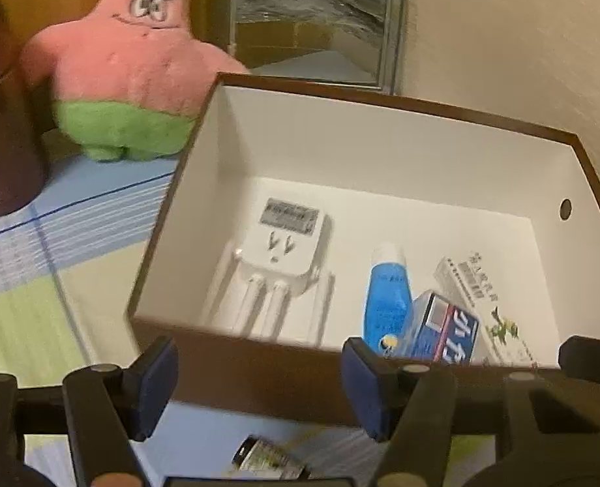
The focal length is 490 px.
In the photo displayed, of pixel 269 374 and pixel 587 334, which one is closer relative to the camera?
pixel 269 374

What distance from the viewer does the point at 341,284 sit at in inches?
16.15

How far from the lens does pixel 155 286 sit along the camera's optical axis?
0.910ft

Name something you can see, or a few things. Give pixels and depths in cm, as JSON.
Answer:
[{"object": "white carton", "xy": [486, 300], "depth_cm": 38.1}, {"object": "box", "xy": [593, 180], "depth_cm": 37.1}, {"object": "blue tube", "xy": [388, 297], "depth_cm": 37.8}, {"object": "plush toy", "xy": [137, 56], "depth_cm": 39.0}, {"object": "small dark bottle", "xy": [270, 460], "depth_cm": 28.6}, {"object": "blue carton", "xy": [447, 333], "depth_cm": 34.1}]

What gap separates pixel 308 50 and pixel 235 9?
9.7 centimetres

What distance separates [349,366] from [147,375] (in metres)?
0.055

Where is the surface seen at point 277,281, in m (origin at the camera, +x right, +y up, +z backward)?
(-0.017, -0.030, -0.377)

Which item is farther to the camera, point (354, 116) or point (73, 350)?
point (354, 116)

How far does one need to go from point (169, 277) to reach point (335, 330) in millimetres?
142

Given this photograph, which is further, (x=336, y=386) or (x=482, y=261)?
(x=482, y=261)

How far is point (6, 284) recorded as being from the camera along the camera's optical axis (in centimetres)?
36.6

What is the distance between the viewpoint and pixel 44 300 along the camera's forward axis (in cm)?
36.4

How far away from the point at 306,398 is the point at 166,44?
32.5 cm

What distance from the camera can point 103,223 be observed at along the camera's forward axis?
1.393 ft

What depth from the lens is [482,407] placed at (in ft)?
0.294

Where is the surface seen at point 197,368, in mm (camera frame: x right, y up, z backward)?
(-58, -72, -270)

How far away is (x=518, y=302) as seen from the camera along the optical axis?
0.417 m

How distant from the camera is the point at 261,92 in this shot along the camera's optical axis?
0.403 metres
